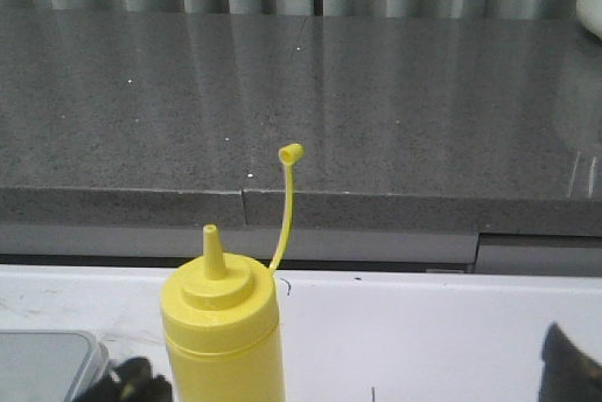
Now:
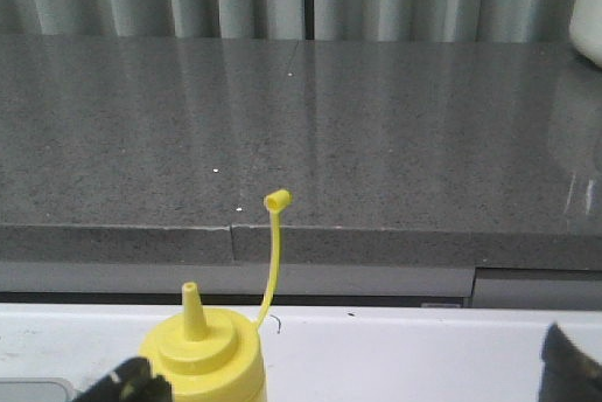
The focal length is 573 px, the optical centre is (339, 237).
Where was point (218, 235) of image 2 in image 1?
[230, 199]
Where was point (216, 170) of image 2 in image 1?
[227, 138]
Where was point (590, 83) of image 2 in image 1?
[596, 59]
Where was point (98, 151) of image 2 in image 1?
[113, 120]
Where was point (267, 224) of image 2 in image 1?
[278, 186]
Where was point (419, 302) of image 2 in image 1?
[423, 268]
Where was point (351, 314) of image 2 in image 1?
[358, 279]
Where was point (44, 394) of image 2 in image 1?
[69, 345]
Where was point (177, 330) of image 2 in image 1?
[198, 270]
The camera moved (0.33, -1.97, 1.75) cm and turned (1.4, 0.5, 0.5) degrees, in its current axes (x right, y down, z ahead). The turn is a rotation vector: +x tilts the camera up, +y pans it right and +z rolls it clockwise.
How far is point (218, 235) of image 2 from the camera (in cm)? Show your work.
Same point in image 1: (230, 199)
Lens distortion: small
With the camera's turn undone = (230, 199) rotated by (-1.4, -0.5, -0.5) degrees = (225, 214)
Disparity in y = 214 - 235 = -21 px
Pixels from centre = 214 - 237 = -23 px
Depth = (focal length × move down - pixels from centre × move ahead) / disparity = (573 × (-1.97) - (-23) × 1.75) / (-21) = (-1128.81 - (-40.25)) / (-21) = -1088.56 / (-21) = 51.8 cm
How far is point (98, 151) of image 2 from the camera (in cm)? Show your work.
Same point in image 1: (113, 120)
Lens distortion: small
With the camera's turn undone = (113, 120) rotated by (-1.4, -0.5, -0.5) degrees = (107, 136)
Disparity in y = 136 - 151 = -15 px
Pixels from centre = 136 - 237 = -101 px
Depth = (focal length × move down - pixels from centre × move ahead) / disparity = (573 × (-1.97) - (-101) × 1.75) / (-15) = (-1128.81 - (-176.75)) / (-15) = -952.06 / (-15) = 63.5 cm
